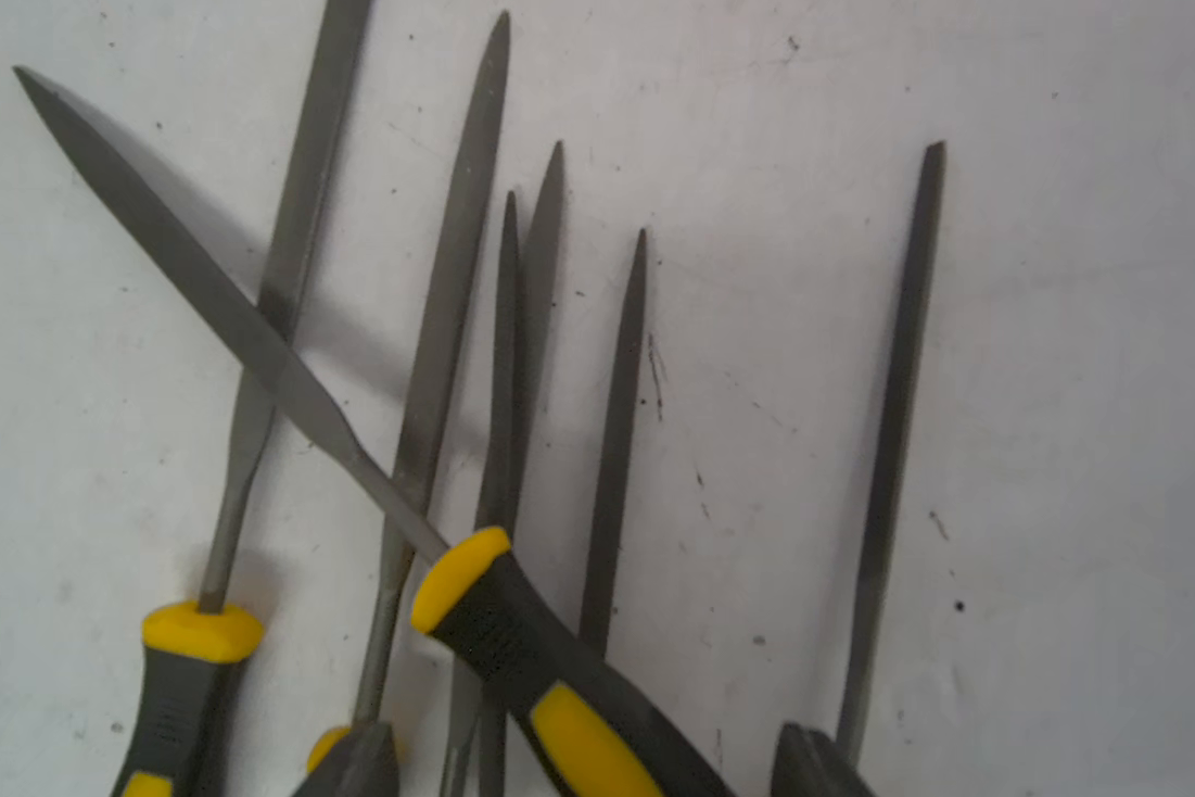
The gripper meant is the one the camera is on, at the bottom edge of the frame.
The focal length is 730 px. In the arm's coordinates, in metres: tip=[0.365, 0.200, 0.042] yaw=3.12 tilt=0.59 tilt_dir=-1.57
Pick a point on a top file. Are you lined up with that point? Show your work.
Top file: at (532, 662)
Where the gripper would land: (589, 771)
Offset right in the picture ≈ -0.008 m
Offset up in the picture ≈ 0.013 m
Picture right, in the arm's axes = (cos(yaw), sin(yaw)) = (cos(3.12), sin(3.12)) = (-1.000, 0.022)
Picture up, in the arm's axes = (-sin(yaw), cos(yaw)) = (-0.022, -1.000)
Move = offset right * picture right + offset up * picture up = -0.008 * (-1.000, 0.022) + 0.013 * (-0.022, -1.000) = (0.008, -0.013) m
Target = tip + move = (0.365, 0.200) + (0.008, -0.013) = (0.373, 0.187) m
Distance to move = sqrt(0.008^2 + (-0.013)^2) = 0.015 m
Lined up (within 0.02 m)? 0.015 < 0.02, so yes
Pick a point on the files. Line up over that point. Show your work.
Files: at (617, 426)
Where the gripper would land: (589, 771)
Offset right in the picture ≈ 0.004 m
Offset up in the picture ≈ 0.043 m
Picture right, in the arm's axes = (cos(yaw), sin(yaw)) = (cos(3.12), sin(3.12)) = (-1.000, 0.022)
Picture up, in the arm's axes = (-sin(yaw), cos(yaw)) = (-0.022, -1.000)
Move = offset right * picture right + offset up * picture up = 0.004 * (-1.000, 0.022) + 0.043 * (-0.022, -1.000) = (-0.005, -0.043) m
Target = tip + move = (0.365, 0.200) + (-0.005, -0.043) = (0.360, 0.157) m
Distance to move = sqrt((-0.005)^2 + (-0.043)^2) = 0.043 m
Lined up to begin with (within 0.02 m)? 0.043 >= 0.02, so no
